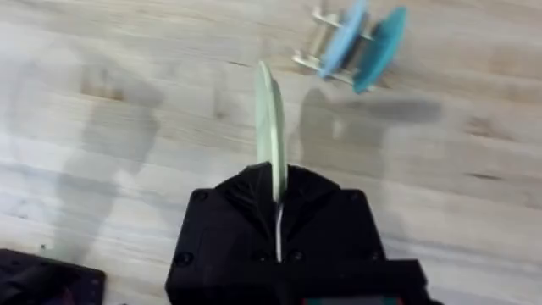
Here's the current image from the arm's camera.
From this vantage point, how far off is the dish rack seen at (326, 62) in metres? 0.405 m
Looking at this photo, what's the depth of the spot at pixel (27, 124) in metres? 0.518 m
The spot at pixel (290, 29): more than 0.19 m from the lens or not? Yes
